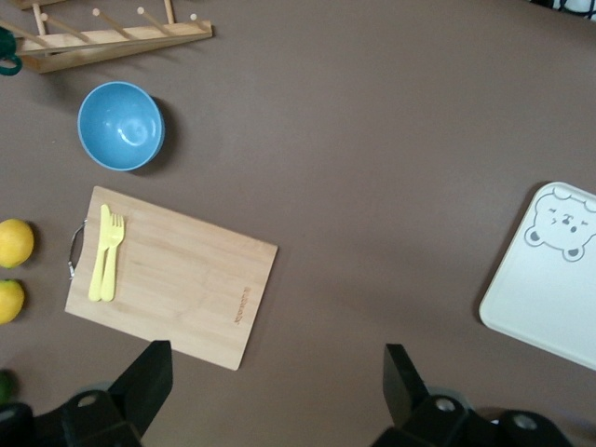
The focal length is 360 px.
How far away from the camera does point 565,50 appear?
1.836 feet

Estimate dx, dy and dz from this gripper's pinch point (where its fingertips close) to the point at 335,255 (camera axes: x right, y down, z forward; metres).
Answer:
(0.070, -0.014, 0.454)

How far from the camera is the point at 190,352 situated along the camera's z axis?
2.110ft

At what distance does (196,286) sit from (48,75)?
435 mm

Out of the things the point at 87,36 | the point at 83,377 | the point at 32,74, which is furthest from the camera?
the point at 83,377

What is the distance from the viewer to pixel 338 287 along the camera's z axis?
0.625 metres

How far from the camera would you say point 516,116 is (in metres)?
0.576

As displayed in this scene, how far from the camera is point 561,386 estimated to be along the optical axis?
0.628 metres

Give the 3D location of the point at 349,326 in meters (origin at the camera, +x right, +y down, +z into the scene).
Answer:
(0.085, 0.173, 0.633)

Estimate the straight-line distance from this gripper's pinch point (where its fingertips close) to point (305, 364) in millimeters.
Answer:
515

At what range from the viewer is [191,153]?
0.608 meters

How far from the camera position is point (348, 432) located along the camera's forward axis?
658mm

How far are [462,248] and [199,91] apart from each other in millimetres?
511

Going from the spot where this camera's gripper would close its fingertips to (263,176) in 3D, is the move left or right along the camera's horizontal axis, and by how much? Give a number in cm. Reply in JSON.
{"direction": "left", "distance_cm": 5.3}

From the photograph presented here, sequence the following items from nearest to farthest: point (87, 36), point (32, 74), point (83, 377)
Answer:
1. point (87, 36)
2. point (32, 74)
3. point (83, 377)

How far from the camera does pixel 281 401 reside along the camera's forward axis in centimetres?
65.7

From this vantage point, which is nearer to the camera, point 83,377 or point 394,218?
point 394,218

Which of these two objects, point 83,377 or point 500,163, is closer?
point 500,163

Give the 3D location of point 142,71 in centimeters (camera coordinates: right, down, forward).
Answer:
(-26.3, -26.0, 59.5)

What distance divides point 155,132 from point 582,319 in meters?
0.783

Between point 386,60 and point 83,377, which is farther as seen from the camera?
point 83,377

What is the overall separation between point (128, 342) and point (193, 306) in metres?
0.148

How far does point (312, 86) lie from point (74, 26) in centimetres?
40.9

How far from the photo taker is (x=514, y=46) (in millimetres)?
562

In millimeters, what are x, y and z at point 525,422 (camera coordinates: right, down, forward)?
(59, 51, 94)

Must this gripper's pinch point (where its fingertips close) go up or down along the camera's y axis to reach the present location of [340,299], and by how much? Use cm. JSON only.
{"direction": "down", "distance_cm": 6.3}

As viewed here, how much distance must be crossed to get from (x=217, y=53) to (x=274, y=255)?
34.5 centimetres
